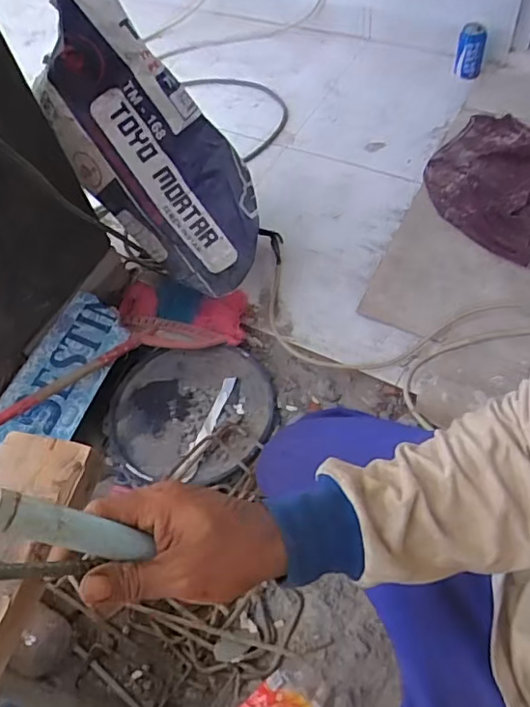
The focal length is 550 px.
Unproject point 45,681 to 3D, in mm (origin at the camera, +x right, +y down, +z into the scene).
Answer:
(-309, 462, 782)

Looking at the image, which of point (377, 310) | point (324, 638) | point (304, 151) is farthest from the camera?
point (304, 151)

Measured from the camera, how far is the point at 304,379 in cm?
101.5

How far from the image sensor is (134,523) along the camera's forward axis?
348 mm

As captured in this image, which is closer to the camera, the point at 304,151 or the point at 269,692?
the point at 269,692

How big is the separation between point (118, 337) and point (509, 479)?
784 millimetres

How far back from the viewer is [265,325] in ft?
3.57

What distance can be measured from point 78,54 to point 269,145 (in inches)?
26.52

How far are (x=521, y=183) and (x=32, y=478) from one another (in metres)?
1.10

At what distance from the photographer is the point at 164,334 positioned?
1.03 meters

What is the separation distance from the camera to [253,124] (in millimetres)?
1431

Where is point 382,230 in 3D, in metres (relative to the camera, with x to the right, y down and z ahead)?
(0.253, -0.264, 1.187)

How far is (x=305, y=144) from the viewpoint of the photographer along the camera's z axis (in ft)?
4.44

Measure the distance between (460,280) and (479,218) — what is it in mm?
162

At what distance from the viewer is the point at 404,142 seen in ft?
4.42

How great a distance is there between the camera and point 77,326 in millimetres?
1016

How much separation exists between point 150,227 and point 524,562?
0.73 m

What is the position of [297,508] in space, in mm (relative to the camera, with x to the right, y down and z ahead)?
(22, 106, 380)

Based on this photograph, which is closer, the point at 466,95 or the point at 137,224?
the point at 137,224

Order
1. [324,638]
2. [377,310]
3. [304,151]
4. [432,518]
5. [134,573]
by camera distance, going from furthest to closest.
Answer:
[304,151] → [377,310] → [324,638] → [432,518] → [134,573]

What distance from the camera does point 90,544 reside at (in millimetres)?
325

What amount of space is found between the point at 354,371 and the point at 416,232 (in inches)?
13.74

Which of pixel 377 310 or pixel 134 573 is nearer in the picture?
pixel 134 573
